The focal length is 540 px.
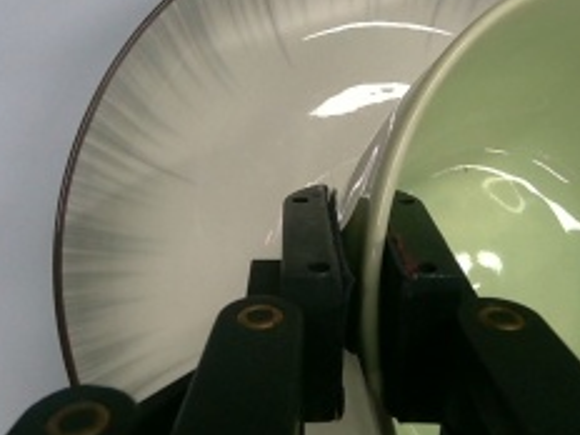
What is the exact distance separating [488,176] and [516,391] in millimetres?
140

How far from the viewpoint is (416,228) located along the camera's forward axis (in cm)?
9.2

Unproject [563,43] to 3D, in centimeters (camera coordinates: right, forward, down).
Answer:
(7.5, 14.6, -4.8)

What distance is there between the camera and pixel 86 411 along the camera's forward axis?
0.062 meters

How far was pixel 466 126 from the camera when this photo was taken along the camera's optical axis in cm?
17.6

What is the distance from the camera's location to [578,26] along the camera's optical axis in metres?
0.137

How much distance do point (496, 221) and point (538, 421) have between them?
5.57 inches

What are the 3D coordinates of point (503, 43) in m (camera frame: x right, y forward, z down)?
(0.056, 0.140, -0.046)

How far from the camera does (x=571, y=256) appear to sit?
0.190 meters

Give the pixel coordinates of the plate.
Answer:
(203, 143)

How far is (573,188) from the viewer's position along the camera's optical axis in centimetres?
18.7

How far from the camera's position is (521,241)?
0.189 m

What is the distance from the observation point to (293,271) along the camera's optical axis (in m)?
0.081

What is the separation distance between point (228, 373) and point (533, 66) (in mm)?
138

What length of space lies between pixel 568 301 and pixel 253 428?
16.7 centimetres
